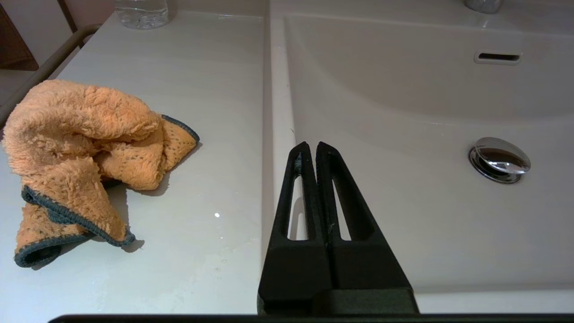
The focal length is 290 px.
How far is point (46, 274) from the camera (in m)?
0.187
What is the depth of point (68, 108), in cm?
18.2
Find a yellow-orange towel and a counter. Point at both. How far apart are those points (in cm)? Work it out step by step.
Yellow-orange towel: pixel (85, 153), depth ≈ 20.1 cm
Counter: pixel (193, 112), depth ≈ 29.8 cm
Offset across the image ≈ 6.3 cm
Depth offset = 29.8 - 20.1 = 9.7 cm
Distance = √(offset across the image² + depth offset²) = √(6.3² + 9.7²) = 11.6 cm
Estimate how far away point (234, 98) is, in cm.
32.1
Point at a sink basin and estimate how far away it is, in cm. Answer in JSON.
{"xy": [403, 117], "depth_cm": 40.7}
